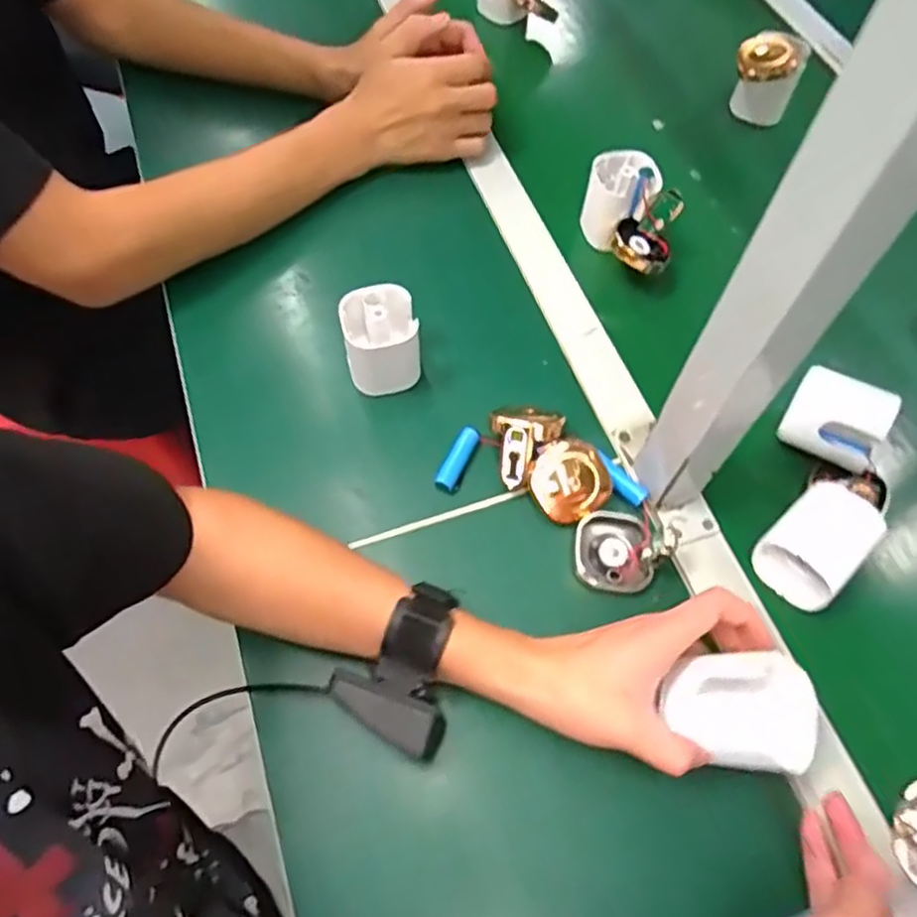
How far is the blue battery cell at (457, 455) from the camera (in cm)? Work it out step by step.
Edges: (473, 427), (441, 490)
Actual size ≈ 5.2 cm
Size in the image = √((473 − 441)² + (490 − 427)²) = 71 px
Focal length ≈ 700 px
Depth = focal length × actual size / size in the image = 700 × 5.2 / 71 = 51.3 cm
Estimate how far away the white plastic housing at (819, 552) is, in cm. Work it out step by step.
Edges: (869, 478), (774, 593)
Actual size ≈ 10.0 cm
Size in the image = √((869 − 774)² + (593 − 478)²) = 149 px
Depth = focal length × actual size / size in the image = 700 × 10.0 / 149 = 47.0 cm
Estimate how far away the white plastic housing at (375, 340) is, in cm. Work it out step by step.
Edges: (378, 284), (378, 397)
Actual size ≈ 8.6 cm
Size in the image = 397 − 284 = 113 px
Depth = focal length × actual size / size in the image = 700 × 8.6 / 113 = 53.3 cm
